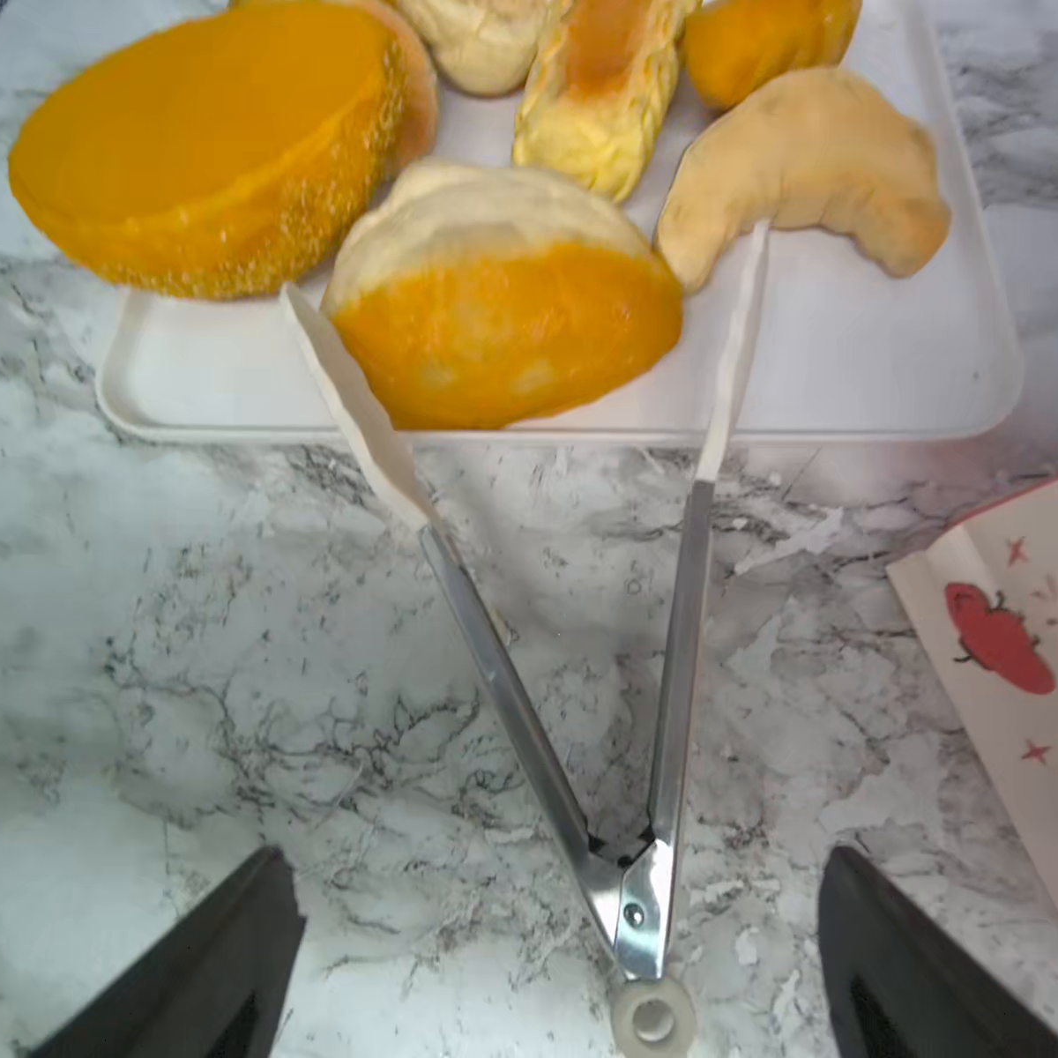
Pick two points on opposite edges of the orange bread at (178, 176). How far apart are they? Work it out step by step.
Physical size ≈ 15.2 cm
Edges: (42, 230), (406, 86)
Size in pixels = √((406 − 42)² + (230 − 86)²) = 391 px
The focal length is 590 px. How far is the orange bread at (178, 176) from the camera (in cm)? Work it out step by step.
Distance = focal length × physical size / size in pixels = 590 × 15.2 / 391 = 22.9 cm
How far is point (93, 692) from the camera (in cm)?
21.9
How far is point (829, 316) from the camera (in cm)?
25.1
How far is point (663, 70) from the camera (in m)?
0.25
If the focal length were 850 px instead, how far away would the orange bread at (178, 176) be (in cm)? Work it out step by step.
Distance = focal length × physical size / size in pixels = 850 × 15.2 / 391 = 33.0 cm
